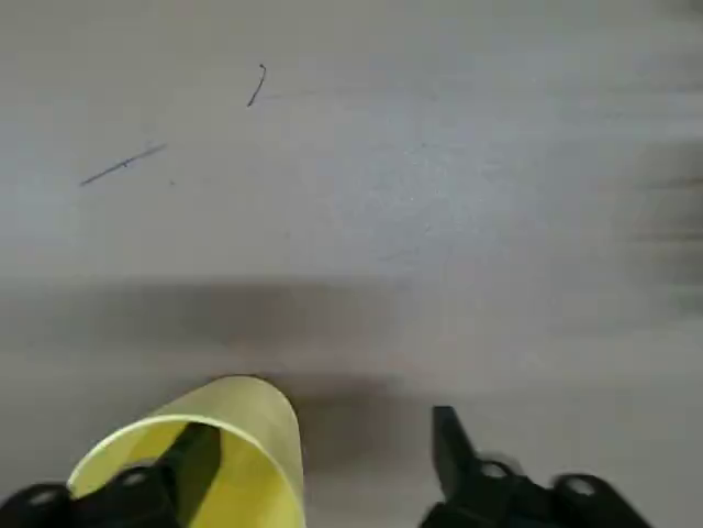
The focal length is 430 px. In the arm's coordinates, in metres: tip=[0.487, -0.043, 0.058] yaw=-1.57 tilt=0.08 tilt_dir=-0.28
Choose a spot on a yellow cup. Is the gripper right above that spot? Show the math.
Yellow cup: pixel (255, 492)
Going straight down, the gripper lands at: (333, 372)
Error right in the picture ~ -0.033 m
Error up in the picture ~ -0.042 m
Picture right, in the arm's axes = (cos(yaw), sin(yaw)) = (cos(-1.57), sin(-1.57)) = (0.001, -1.000)
Picture up, in the arm's axes = (-sin(yaw), cos(yaw)) = (1.000, 0.001)
Move = error right * picture right + error up * picture up = -0.033 * (0.001, -1.000) + (-0.042) * (1.000, 0.001) = (-0.042, 0.033) m
Goal = tip + move = (0.487, -0.043) + (-0.042, 0.033) = (0.445, -0.010) m
Distance to move = sqrt((-0.042)**2 + 0.033**2) = 0.053 m
Lined up (within 0.02 m)? 0.053 >= 0.02, so no
